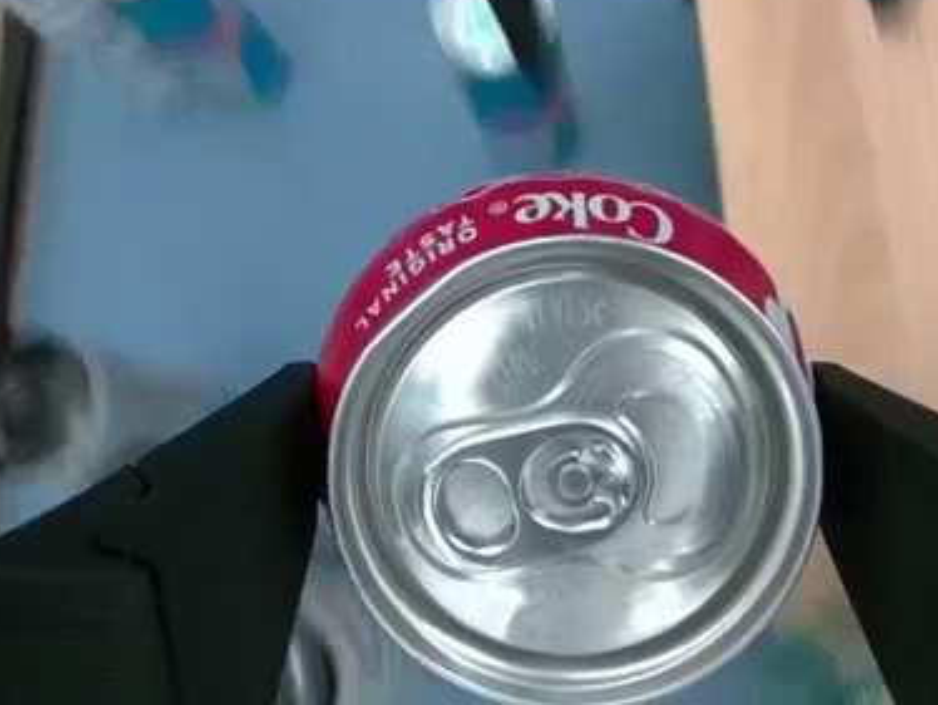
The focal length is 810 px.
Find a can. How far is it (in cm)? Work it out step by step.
Position in the image: (573, 477)
Edges: (330, 464), (815, 415)
Span in pixels = √((815 − 330)² + (464 − 415)²) = 487 px
Real span ≈ 5.3 cm
Depth = focal length × real span ÷ span in pixels = 810 × 5.3 ÷ 487 = 8.8 cm
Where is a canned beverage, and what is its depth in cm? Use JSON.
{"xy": [527, 116], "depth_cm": 39.6}
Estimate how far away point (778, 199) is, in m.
0.39
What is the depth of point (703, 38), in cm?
41.9
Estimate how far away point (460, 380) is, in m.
0.09
